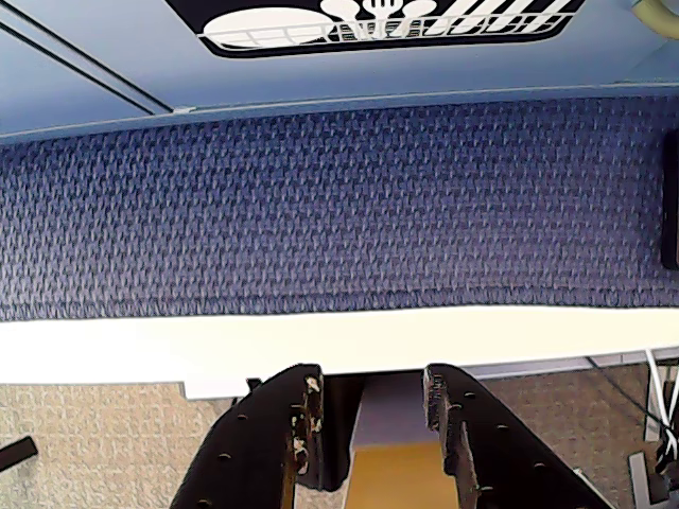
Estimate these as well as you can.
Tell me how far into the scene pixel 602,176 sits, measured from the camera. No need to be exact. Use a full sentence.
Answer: Pixel 602,176 sits 284 millimeters from the camera.
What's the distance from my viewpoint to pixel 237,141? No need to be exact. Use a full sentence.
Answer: The camera is separated from pixel 237,141 by 290 millimeters.
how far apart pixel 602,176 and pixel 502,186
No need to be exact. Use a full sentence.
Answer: The segment joining pixel 602,176 and pixel 502,186 has a length of 42 millimeters.
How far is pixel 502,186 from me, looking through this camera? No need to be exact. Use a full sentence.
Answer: The z-distance from the camera to pixel 502,186 is 286 millimeters.
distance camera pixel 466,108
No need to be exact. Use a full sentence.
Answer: Measured from the camera, pixel 466,108 is 285 millimeters away.
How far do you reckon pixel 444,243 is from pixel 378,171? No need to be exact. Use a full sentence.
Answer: The straight-line distance between pixel 444,243 and pixel 378,171 is 40 millimeters.
